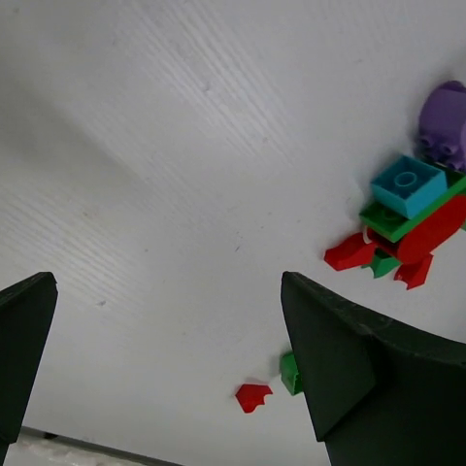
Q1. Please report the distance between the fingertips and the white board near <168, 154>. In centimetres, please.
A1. 8.2 cm.

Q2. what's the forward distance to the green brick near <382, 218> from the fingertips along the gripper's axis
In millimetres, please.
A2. 98 mm.

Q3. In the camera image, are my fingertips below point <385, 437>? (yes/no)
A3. No.

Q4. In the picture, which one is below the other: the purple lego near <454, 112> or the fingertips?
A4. The fingertips.

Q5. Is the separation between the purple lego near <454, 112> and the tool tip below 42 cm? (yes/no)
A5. Yes.

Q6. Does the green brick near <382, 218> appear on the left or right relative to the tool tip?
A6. Right.

